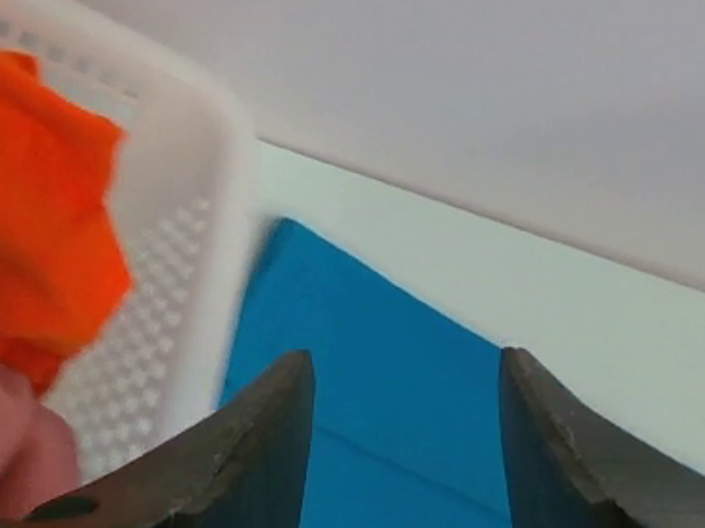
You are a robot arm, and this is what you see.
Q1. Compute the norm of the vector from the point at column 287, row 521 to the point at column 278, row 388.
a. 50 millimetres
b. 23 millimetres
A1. b. 23 millimetres

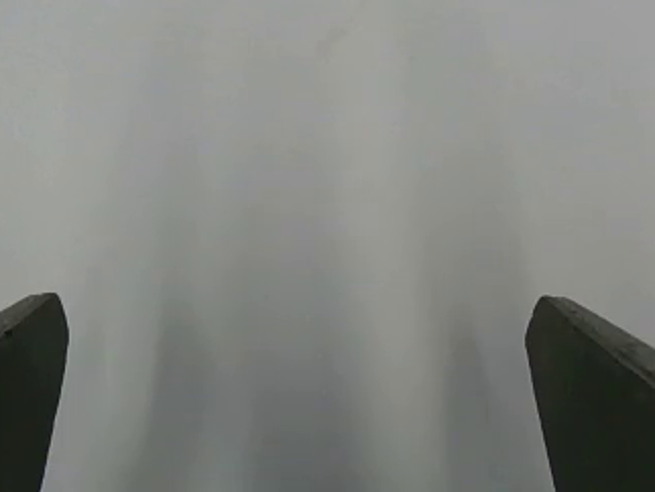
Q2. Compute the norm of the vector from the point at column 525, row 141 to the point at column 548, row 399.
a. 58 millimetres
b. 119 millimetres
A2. b. 119 millimetres

